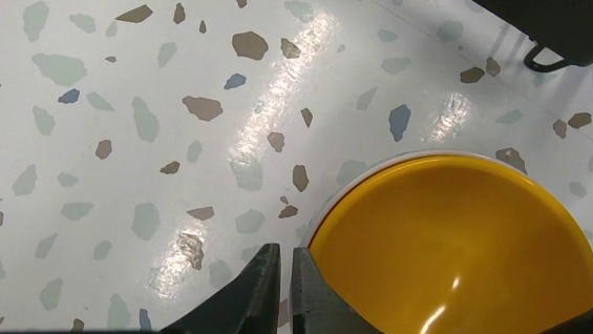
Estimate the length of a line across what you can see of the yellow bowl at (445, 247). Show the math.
True size ≈ 10.1 cm
Edge pixels: (311, 248), (588, 245)
Apparent size = sqrt((588 - 311)^2 + (248 - 245)^2) = 277 px
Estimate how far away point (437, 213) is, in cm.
17.2
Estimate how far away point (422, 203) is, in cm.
17.0
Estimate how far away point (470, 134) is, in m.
0.222
